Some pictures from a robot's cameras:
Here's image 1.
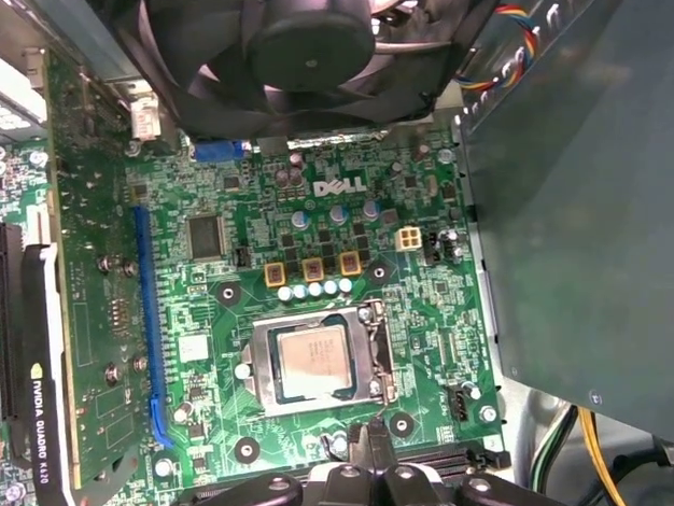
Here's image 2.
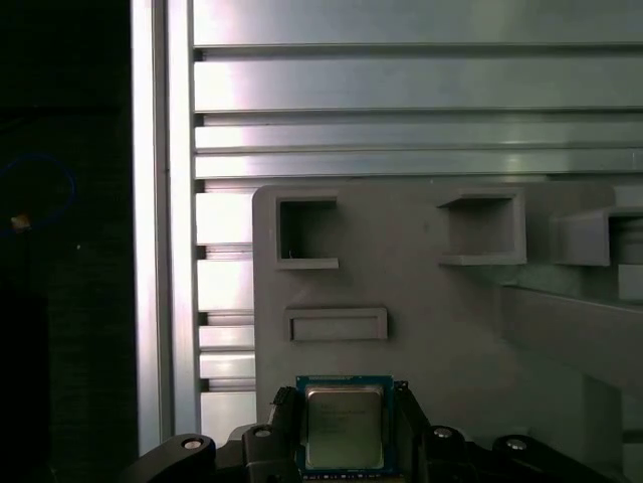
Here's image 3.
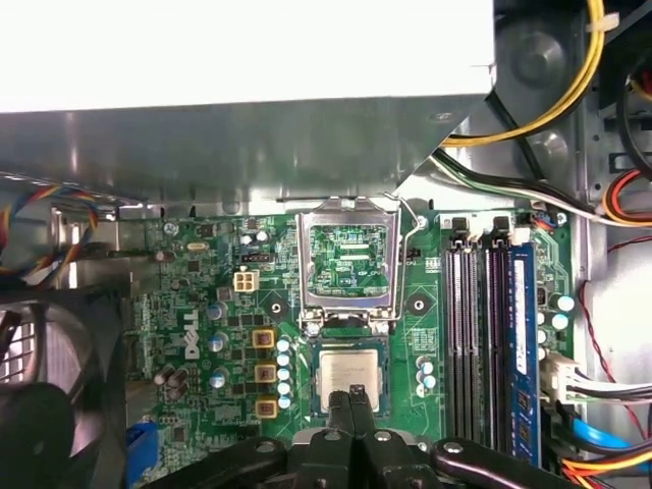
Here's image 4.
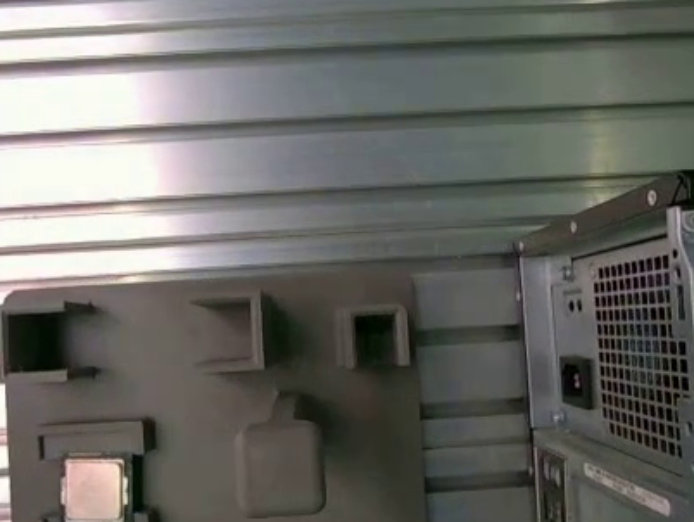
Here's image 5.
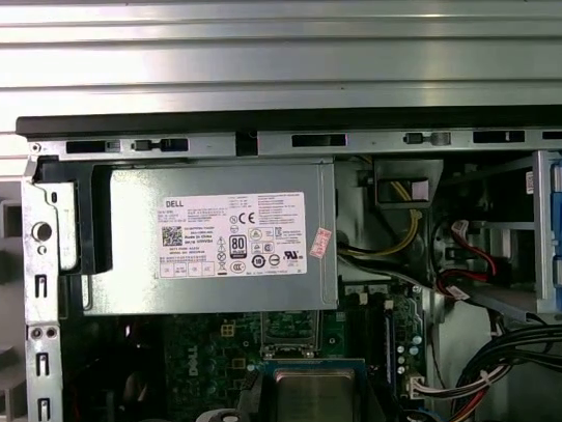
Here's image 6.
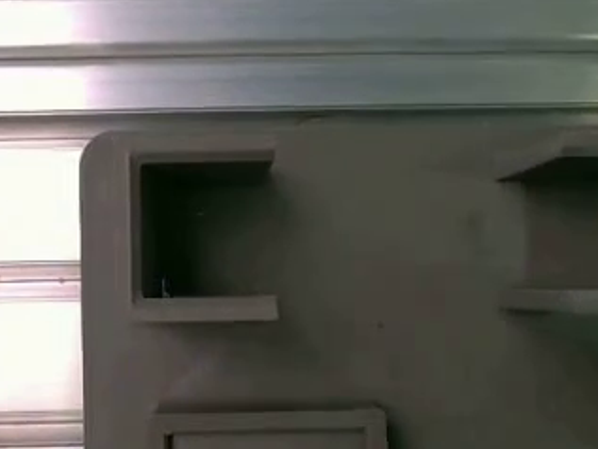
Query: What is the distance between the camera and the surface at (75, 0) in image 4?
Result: around 381 mm
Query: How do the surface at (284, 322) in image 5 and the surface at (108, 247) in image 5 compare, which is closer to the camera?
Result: the surface at (108, 247) in image 5
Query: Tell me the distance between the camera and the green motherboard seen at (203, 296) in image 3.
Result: around 215 mm
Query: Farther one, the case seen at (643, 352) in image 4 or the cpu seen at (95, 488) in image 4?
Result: the cpu
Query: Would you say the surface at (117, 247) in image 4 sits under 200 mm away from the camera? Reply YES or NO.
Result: NO
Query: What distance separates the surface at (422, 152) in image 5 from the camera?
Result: around 209 mm
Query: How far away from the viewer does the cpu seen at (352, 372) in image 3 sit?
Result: around 207 mm
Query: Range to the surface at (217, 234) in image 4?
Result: around 373 mm
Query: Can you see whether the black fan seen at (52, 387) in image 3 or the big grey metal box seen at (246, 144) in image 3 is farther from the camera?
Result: the black fan
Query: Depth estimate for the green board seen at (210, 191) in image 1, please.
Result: around 213 mm
